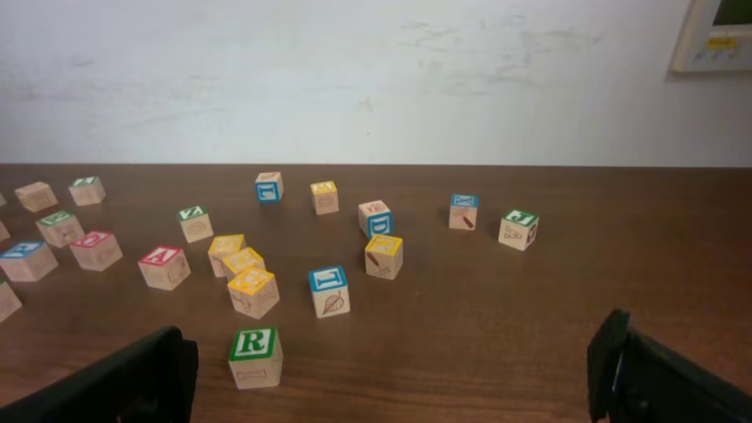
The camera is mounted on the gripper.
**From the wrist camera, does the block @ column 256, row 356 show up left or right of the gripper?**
Hmm, left.

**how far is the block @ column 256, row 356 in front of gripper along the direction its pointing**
5 in.

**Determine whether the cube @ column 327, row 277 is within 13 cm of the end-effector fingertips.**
no

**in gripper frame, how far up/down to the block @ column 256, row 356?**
It's 5 in down in the gripper's frame.

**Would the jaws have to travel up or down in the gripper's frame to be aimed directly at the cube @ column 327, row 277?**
It's down.

